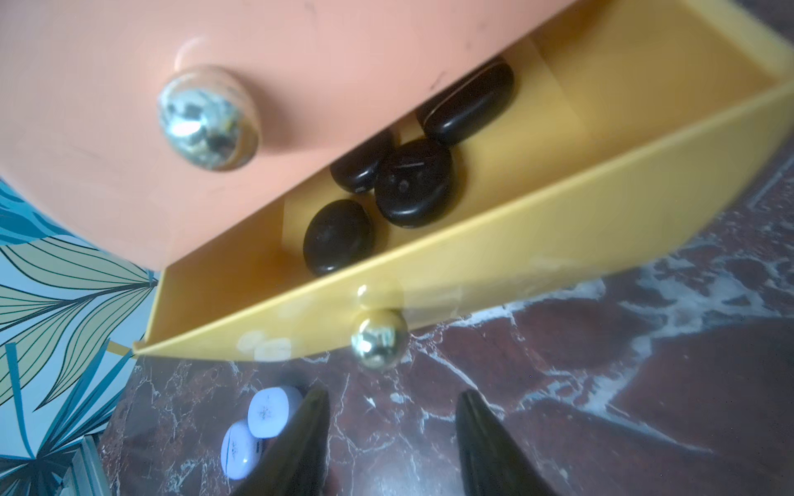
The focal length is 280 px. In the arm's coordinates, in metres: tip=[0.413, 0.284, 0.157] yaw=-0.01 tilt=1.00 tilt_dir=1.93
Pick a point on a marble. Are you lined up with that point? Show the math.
Marble: at (632, 373)
Spot straight below the gripper: (483, 394)
Error right in the picture: about 0.092 m
Error up in the picture: about 0.013 m
Picture right, in the arm's axes = (cos(yaw), sin(yaw)) = (cos(-0.01), sin(-0.01)) = (1.000, -0.010)
Picture up, in the arm's axes = (-sin(yaw), cos(yaw)) = (0.010, 1.000)
Move = error right * picture right + error up * picture up = 0.092 * (1.000, -0.010) + 0.013 * (0.010, 1.000) = (0.092, 0.012) m
Goal = tip + move = (0.413, 0.284) + (0.092, 0.012) = (0.505, 0.296) m
Length of the move = sqrt(0.092^2 + 0.012^2) = 0.093 m
Lined up (within 0.02 m)? 0.093 >= 0.02, so no
